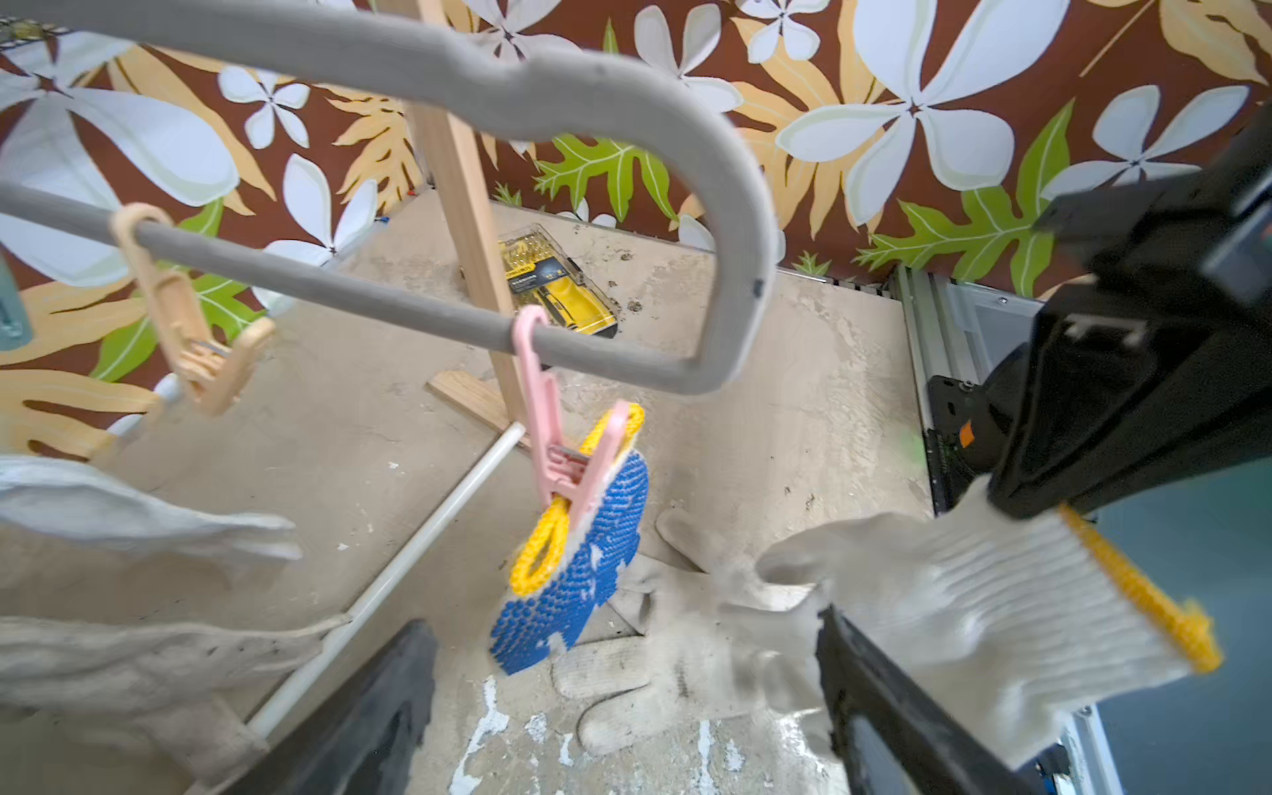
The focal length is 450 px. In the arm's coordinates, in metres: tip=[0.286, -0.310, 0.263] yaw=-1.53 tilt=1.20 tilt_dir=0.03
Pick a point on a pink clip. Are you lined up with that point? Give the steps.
Pink clip: at (567, 473)
Going straight down, the gripper lands at: (614, 756)
Gap right in the image ≈ -0.020 m
Gap up in the image ≈ 0.051 m
Image right, in the arm's axes = (cos(yaw), sin(yaw)) = (cos(-1.53), sin(-1.53)) = (0.041, -0.999)
Image up, in the arm's axes = (-sin(yaw), cos(yaw)) = (0.999, 0.041)
Move = gap right × image right + gap up × image up = -0.020 × (0.041, -0.999) + 0.051 × (0.999, 0.041) = (0.050, 0.022) m
Target = tip + move = (0.286, -0.310) + (0.050, 0.022) = (0.336, -0.288) m
Length of the move = √(0.050² + 0.022²) = 0.055 m
Lined up (within 0.02 m)? 0.055 ≥ 0.02, so no
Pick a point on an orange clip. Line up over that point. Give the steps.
Orange clip: at (214, 368)
Going straight down, the gripper lands at: (614, 756)
Gap right in the image ≈ -0.152 m
Gap up in the image ≈ 0.086 m
Image right, in the arm's axes = (cos(yaw), sin(yaw)) = (cos(-1.53), sin(-1.53)) = (0.041, -0.999)
Image up, in the arm's axes = (-sin(yaw), cos(yaw)) = (0.999, 0.041)
Move = gap right × image right + gap up × image up = -0.152 × (0.041, -0.999) + 0.086 × (0.999, 0.041) = (0.080, 0.155) m
Target = tip + move = (0.286, -0.310) + (0.080, 0.155) = (0.366, -0.155) m
Length of the move = √(0.080² + 0.155²) = 0.174 m
Lined up to begin with (within 0.02 m)? 0.174 ≥ 0.02, so no
